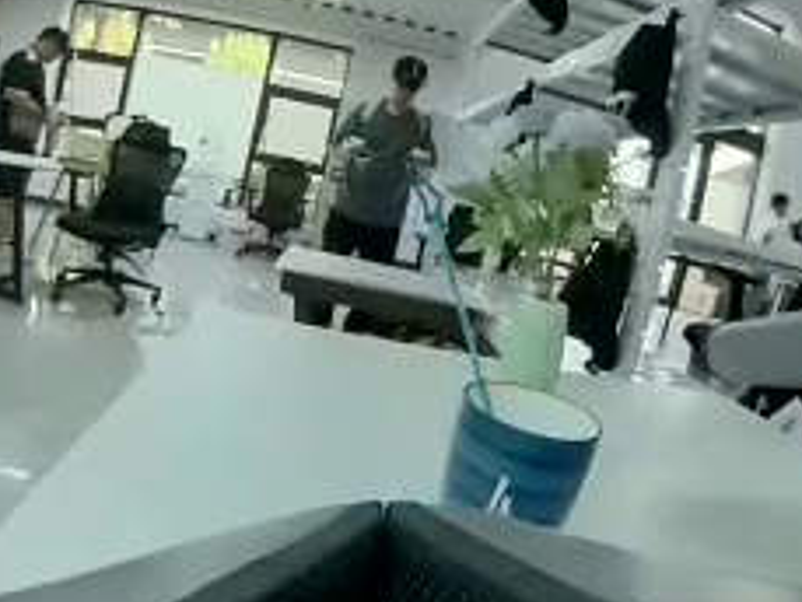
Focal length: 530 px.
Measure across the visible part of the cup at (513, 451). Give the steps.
Actual size ~ 7.5 cm
Opposite edges: (454, 439), (588, 468)
Apparent size = sqrt((588 - 454)**2 + (468 - 439)**2) = 137 px
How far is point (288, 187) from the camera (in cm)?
487.0
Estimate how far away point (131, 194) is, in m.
3.40
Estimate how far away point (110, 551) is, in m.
0.23
